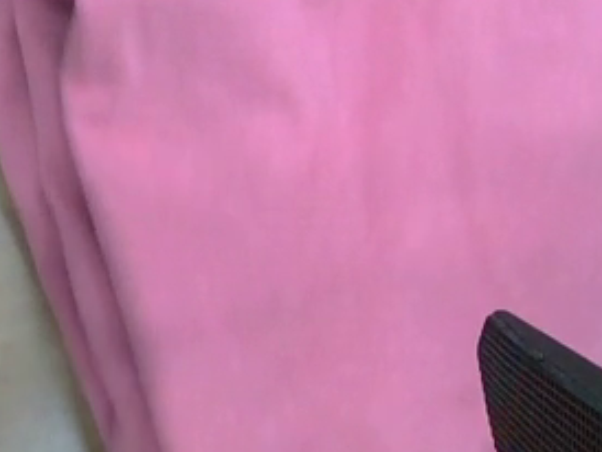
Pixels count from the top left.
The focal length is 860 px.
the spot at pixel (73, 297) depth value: 24 centimeters.
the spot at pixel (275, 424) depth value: 26 centimeters.
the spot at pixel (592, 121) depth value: 34 centimeters.
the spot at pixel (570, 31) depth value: 33 centimeters.
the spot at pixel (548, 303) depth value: 33 centimeters.
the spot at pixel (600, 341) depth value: 35 centimeters.
